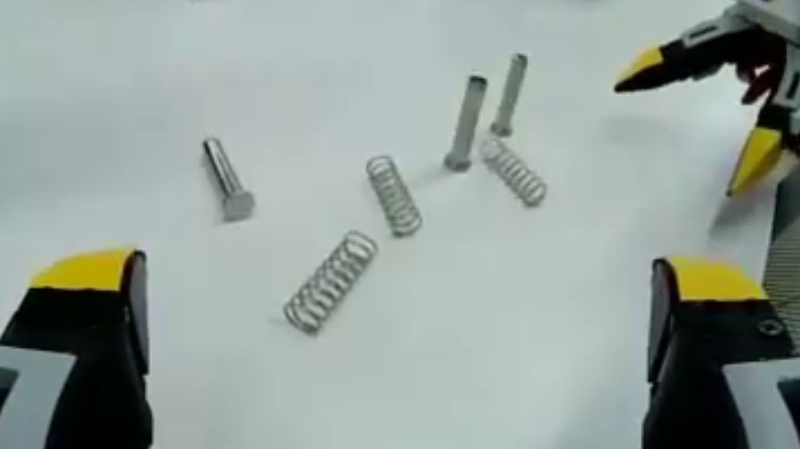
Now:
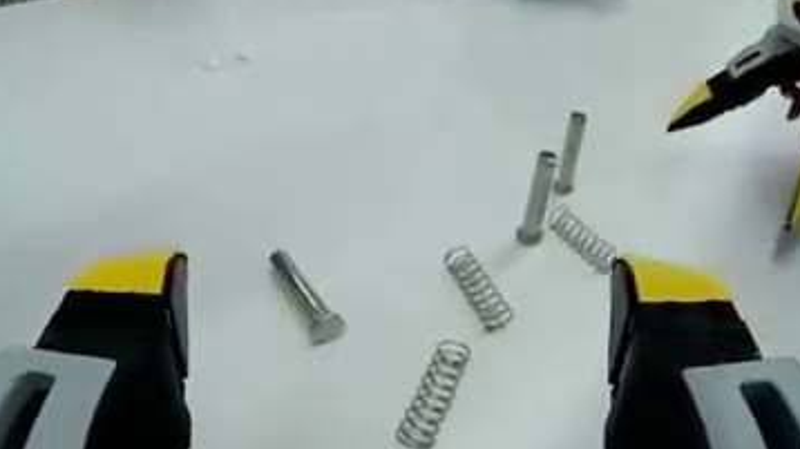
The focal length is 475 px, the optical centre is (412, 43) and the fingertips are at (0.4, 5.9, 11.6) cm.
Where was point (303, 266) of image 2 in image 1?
[230, 154]
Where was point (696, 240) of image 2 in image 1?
[634, 195]
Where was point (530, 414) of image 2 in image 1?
[425, 318]
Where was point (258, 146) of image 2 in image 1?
[218, 63]
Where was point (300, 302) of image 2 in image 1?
[218, 180]
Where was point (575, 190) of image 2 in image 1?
[513, 133]
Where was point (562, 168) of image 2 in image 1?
[501, 110]
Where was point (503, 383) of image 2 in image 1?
[406, 285]
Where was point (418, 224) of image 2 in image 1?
[351, 138]
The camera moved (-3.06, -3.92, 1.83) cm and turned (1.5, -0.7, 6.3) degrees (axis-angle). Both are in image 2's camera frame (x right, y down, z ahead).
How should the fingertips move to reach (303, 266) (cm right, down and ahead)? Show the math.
Same point in image 1: (230, 154)
Lens distortion: too large to triangulate
Estimated depth ≈ 23.1 cm
Right of the camera ≈ -5.9 cm
Down from the camera ≈ 12.0 cm
Offset = (right, down, depth) - fingertips = (-5.9, 12.0, 23.1) - (0.4, 5.9, 11.6) = (-6.3, 6.1, 11.5) cm
Between the fingers? no
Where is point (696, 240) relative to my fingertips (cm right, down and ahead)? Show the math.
Same point in image 1: (634, 195)
Lens distortion: too large to triangulate
Estimated depth ≈ 24.8 cm
Right of the camera ≈ 18.4 cm
Down from the camera ≈ 12.7 cm
Offset = (right, down, depth) - fingertips = (18.4, 12.7, 24.8) - (0.4, 5.9, 11.6) = (18.0, 6.8, 13.2) cm
Between the fingers? no
